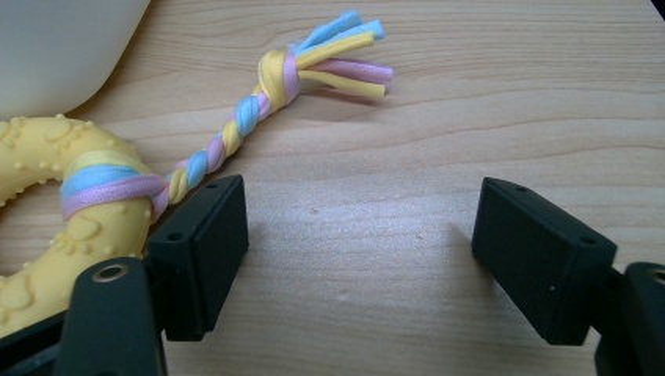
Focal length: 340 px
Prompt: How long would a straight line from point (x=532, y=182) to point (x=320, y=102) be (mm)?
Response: 81mm.

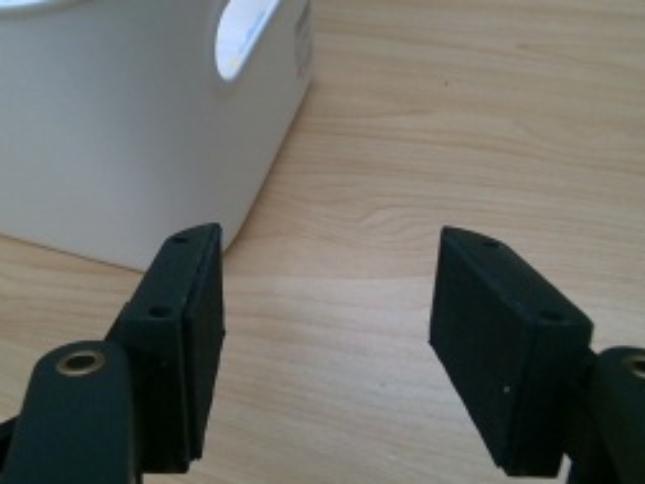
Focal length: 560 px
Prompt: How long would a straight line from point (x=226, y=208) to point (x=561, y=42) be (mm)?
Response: 228mm.

